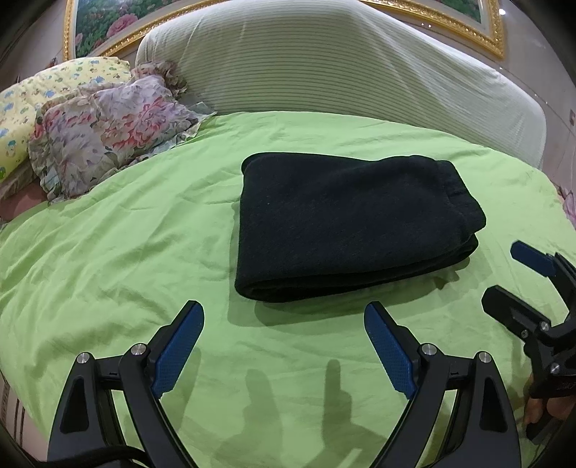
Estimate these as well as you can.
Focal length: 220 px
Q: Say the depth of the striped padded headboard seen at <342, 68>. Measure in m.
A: Approximately 0.383 metres.
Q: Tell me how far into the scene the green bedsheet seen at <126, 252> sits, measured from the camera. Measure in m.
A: Approximately 0.204 metres.
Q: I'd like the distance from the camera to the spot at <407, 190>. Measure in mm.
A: Approximately 170 millimetres.
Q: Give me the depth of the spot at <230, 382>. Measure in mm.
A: Approximately 124 millimetres.
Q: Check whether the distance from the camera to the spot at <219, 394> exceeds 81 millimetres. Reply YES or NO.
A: YES.
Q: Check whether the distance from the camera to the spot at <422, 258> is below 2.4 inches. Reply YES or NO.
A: NO.
